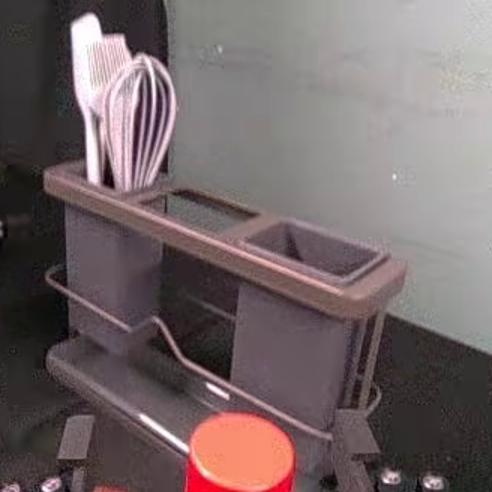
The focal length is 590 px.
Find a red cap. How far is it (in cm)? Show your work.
Location: (240, 456)
Edge pixels: (188, 477), (289, 487)
Size in the image = sqrt((289 - 188)^2 + (487 - 477)^2) = 101 px
Real size: about 2.6 cm
Depth = focal length * real size / size in the image = 590 * 2.6 / 101 = 15.2 cm
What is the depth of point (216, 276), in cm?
63.2
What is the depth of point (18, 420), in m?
0.405
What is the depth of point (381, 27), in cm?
78.1
